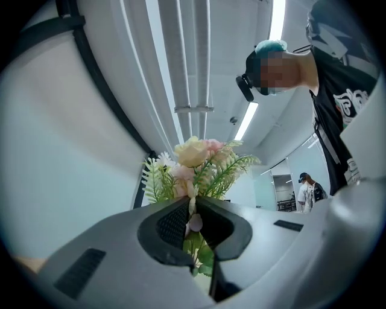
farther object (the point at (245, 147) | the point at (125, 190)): The point at (245, 147)
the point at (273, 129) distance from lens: 264.2cm
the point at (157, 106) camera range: 93.8cm
